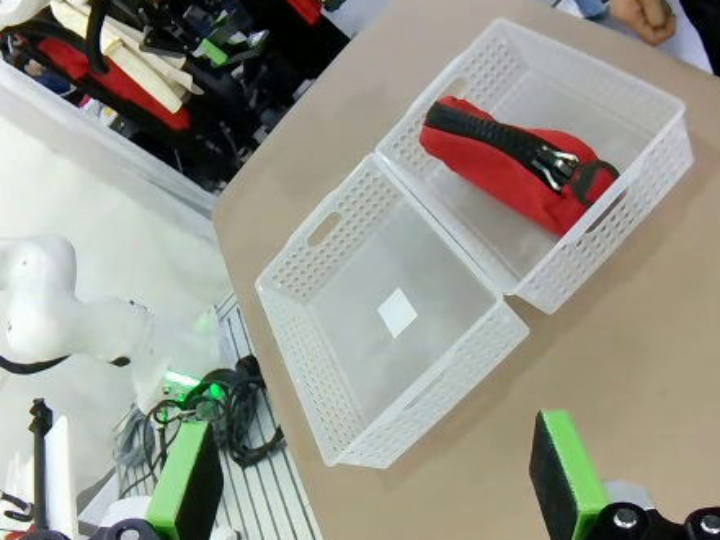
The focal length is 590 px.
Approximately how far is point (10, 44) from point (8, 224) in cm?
67.1

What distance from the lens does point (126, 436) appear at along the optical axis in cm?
116.5

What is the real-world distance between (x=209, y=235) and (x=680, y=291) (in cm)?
195.5

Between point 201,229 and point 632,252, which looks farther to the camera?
point 201,229

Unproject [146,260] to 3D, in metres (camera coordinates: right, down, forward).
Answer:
(-0.774, -0.034, 2.054)

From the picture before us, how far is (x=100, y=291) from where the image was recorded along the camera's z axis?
79.07 inches

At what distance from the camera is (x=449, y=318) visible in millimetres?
577

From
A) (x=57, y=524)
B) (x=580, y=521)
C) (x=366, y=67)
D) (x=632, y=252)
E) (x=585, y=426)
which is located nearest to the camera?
(x=580, y=521)

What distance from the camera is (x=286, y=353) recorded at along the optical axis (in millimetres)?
614

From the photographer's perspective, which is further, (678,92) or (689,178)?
(678,92)

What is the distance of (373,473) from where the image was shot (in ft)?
1.82

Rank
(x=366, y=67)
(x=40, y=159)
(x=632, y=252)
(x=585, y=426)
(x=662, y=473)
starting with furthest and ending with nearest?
1. (x=40, y=159)
2. (x=366, y=67)
3. (x=632, y=252)
4. (x=585, y=426)
5. (x=662, y=473)

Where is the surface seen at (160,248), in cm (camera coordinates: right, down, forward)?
(-72.1, -7.6, 206.6)

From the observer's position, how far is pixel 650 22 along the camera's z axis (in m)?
0.60

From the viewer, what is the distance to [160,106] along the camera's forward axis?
78.22 inches

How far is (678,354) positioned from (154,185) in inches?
82.82

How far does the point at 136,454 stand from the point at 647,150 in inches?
42.78

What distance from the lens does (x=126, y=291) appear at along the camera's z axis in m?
2.06

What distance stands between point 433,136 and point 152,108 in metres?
1.67

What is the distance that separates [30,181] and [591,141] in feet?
5.80

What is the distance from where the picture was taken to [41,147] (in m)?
1.71

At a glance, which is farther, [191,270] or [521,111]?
[191,270]

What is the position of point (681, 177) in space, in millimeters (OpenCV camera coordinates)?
(282, -81, 463)
